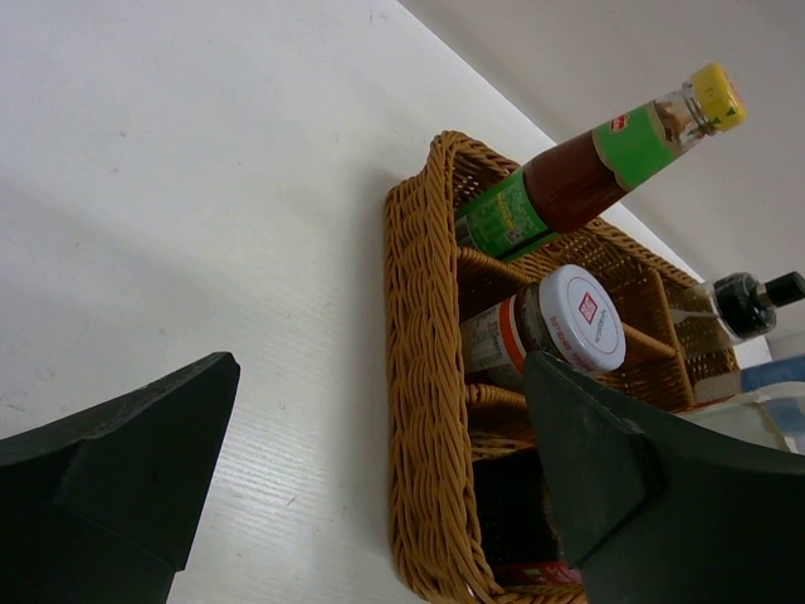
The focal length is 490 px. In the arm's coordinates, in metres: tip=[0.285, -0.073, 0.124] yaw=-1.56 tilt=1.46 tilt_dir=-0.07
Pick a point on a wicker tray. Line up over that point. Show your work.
Wicker tray: pixel (421, 417)
Going straight down, the gripper lands at: (235, 446)
Offset right in the picture ≈ 0.082 m
Offset up in the picture ≈ 0.022 m
Picture right, in the arm's axes = (cos(yaw), sin(yaw)) = (cos(-1.56), sin(-1.56)) = (0.011, -1.000)
Picture up, in the arm's axes = (-sin(yaw), cos(yaw)) = (1.000, 0.011)
Move = offset right × picture right + offset up × picture up = 0.082 × (0.011, -1.000) + 0.022 × (1.000, 0.011) = (0.023, -0.082) m
New position = tip + move = (0.285, -0.073) + (0.023, -0.082) = (0.308, -0.155) m
Length of the move = √(0.023² + (-0.082)²) = 0.085 m
Lined up before the move (within 0.02 m)? 0.085 ≥ 0.02, so no
